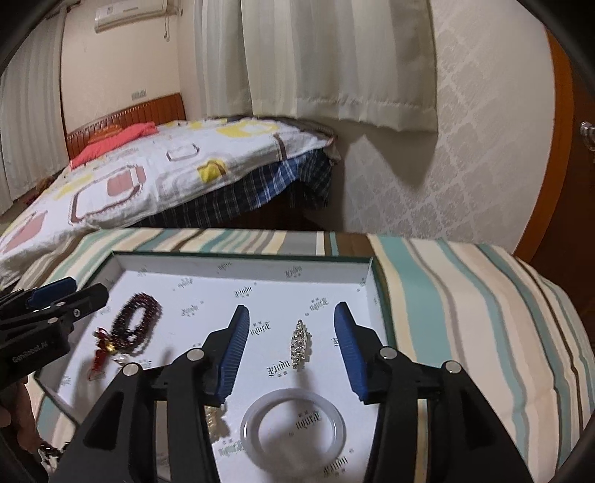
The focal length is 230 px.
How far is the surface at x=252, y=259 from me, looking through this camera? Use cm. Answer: 22.5 centimetres.
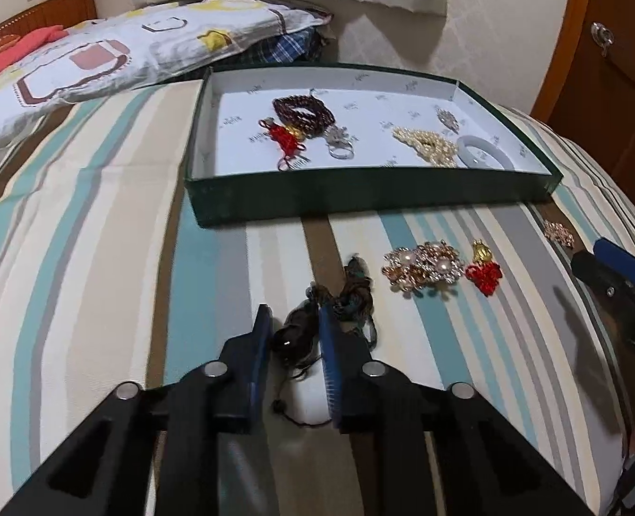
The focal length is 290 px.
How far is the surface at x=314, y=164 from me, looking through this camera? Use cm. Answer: 20.4 centimetres.
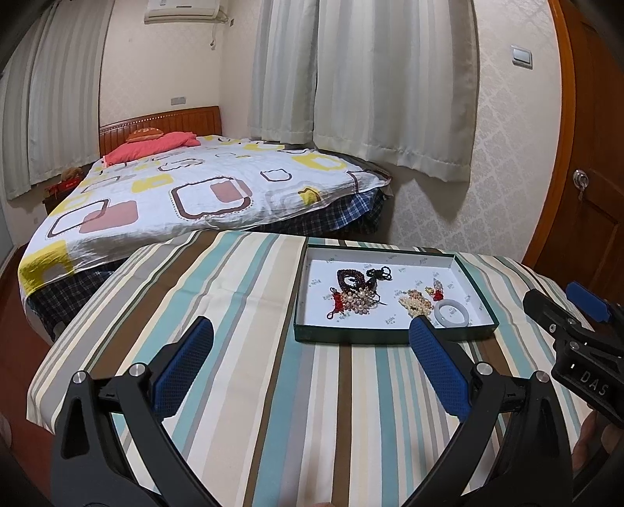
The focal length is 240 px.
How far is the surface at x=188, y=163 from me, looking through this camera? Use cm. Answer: 105.2 centimetres.
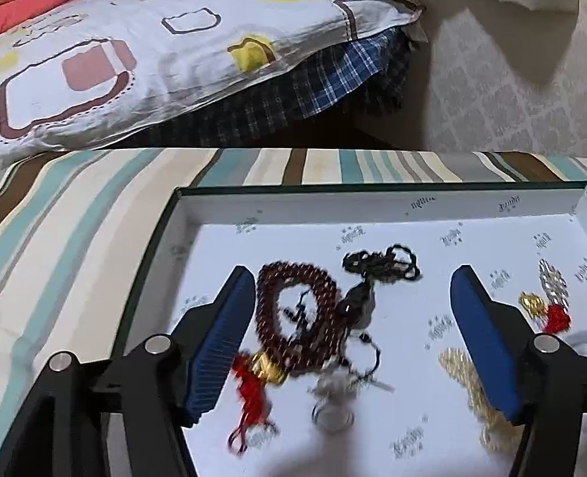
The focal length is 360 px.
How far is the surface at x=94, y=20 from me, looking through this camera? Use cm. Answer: 68.5 centimetres.
